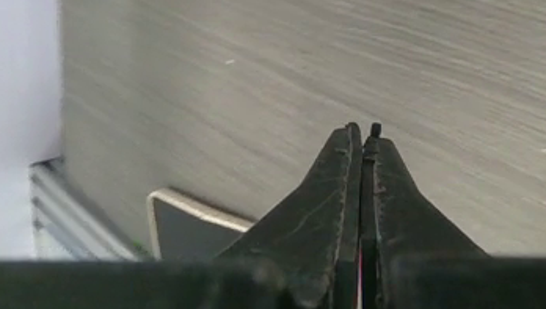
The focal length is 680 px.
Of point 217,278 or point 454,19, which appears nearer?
point 217,278

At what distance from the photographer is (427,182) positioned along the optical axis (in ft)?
1.188

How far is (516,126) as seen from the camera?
30.9 centimetres

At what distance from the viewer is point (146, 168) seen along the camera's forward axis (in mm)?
608

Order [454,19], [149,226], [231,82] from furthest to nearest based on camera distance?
[149,226] → [231,82] → [454,19]

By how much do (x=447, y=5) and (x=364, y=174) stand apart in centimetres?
23.0

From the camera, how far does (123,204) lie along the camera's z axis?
2.169 ft

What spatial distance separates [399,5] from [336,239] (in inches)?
10.93

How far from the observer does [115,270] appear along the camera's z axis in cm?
3.6

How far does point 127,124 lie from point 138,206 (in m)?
0.075

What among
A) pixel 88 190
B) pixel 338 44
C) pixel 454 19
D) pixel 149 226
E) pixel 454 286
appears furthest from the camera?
pixel 88 190

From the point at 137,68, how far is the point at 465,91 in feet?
1.076

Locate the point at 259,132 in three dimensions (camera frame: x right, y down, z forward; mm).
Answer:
(-7, -16, 469)

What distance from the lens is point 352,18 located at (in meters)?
0.373

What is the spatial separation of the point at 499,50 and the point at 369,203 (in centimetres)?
22.8

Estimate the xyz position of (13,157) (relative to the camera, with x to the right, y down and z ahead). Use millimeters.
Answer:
(-281, 0, 801)

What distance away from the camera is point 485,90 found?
0.317m

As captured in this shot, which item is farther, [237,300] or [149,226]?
[149,226]

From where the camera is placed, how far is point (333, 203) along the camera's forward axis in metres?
0.103

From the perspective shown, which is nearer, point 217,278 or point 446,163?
point 217,278

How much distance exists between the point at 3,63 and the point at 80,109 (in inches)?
5.04

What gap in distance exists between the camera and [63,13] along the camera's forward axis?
0.664 m

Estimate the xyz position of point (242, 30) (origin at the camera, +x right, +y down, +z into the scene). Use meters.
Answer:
(-0.019, -0.083, 0.455)
